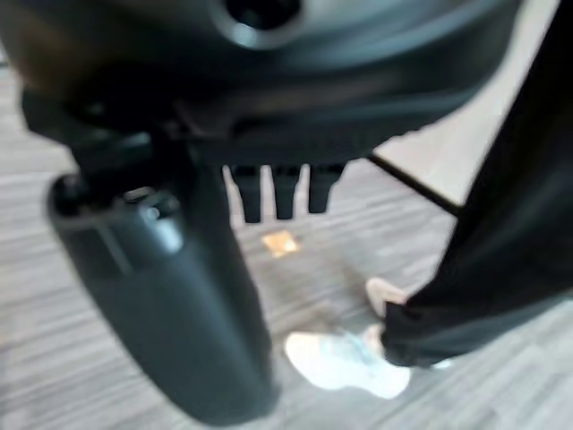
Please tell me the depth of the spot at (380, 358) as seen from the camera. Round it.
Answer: I'd say 60 centimeters.
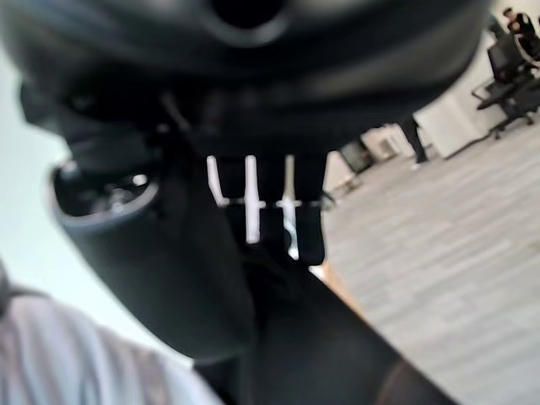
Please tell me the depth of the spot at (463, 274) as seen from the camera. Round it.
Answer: I'd say 115 centimeters.
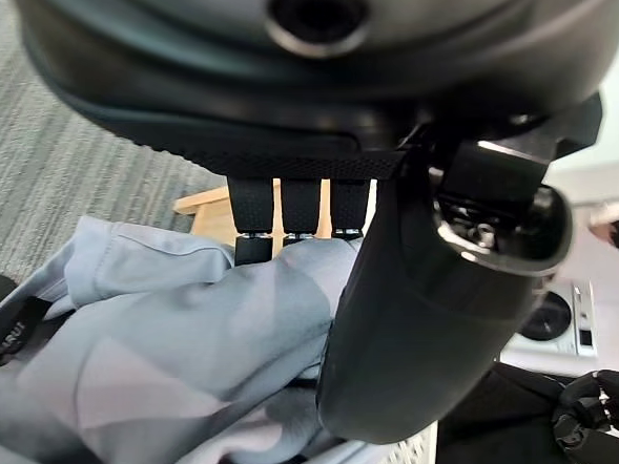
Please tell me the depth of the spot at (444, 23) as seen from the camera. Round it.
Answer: I'd say 4 centimeters.
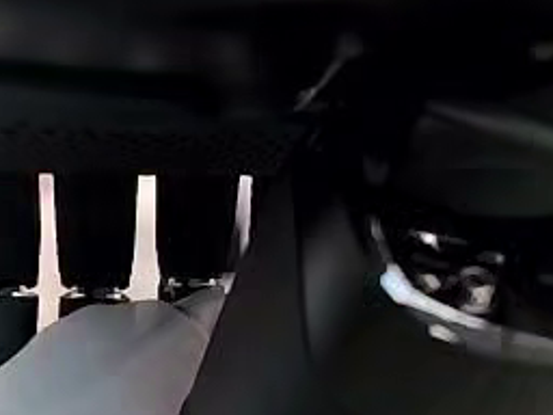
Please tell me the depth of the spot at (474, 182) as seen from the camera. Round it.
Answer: I'd say 6 centimeters.
